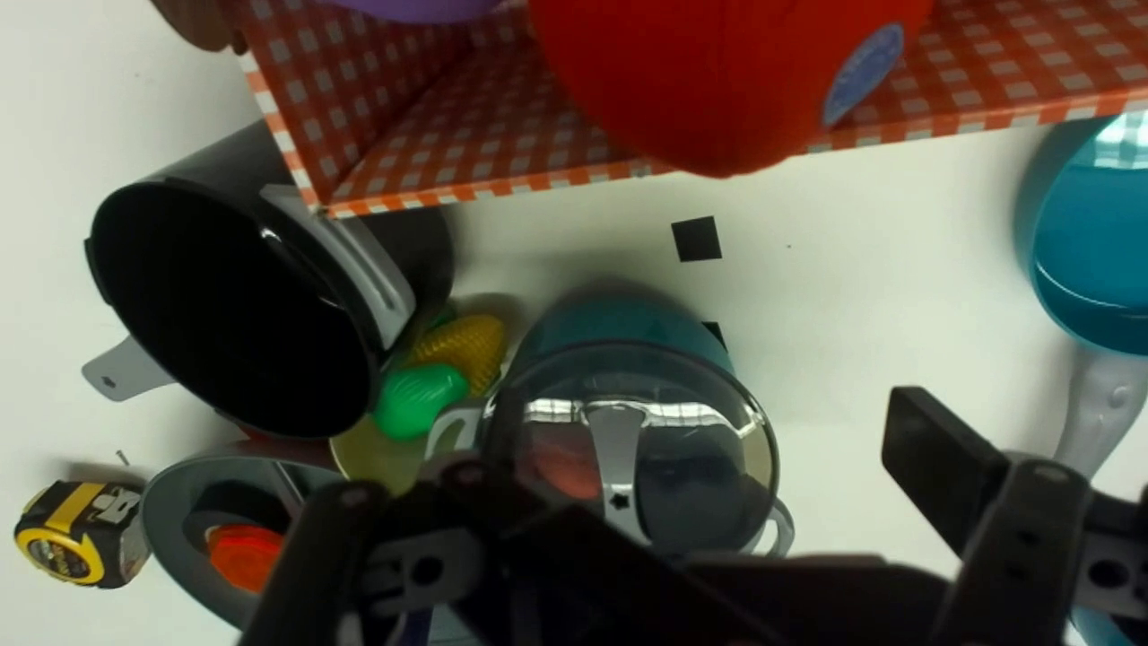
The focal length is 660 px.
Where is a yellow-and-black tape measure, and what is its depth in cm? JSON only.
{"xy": [82, 536], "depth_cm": 42.2}
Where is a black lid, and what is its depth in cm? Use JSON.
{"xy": [650, 440], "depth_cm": 23.6}
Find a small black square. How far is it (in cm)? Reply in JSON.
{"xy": [697, 240], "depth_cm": 28.6}
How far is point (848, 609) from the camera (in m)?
0.087
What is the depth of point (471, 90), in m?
0.219
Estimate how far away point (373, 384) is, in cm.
23.3
